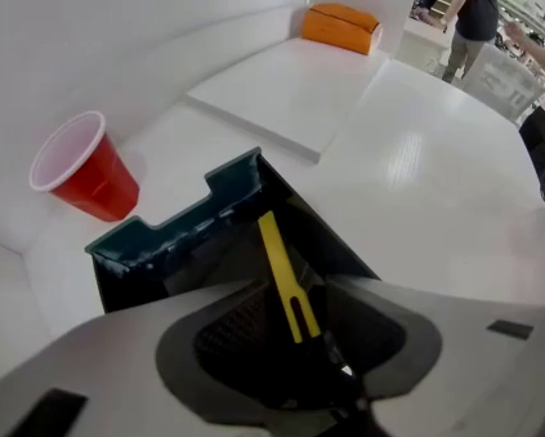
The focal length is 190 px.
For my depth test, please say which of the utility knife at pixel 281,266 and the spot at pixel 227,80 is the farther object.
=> Probably the spot at pixel 227,80.
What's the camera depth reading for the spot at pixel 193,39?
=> Around 17.6 centimeters.
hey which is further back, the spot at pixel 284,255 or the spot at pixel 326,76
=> The spot at pixel 326,76, I'd say.
